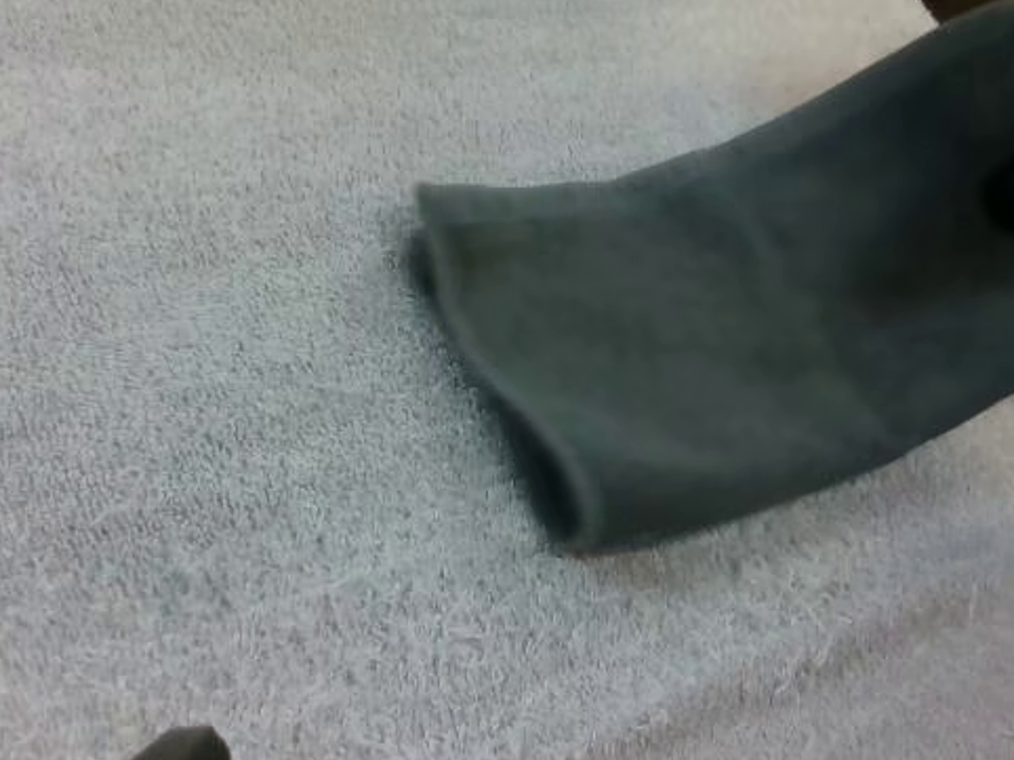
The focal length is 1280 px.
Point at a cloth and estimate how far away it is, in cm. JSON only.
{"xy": [703, 337], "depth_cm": 41.8}
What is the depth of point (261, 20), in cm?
38.4
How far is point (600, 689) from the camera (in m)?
0.333
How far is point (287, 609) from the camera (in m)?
0.301
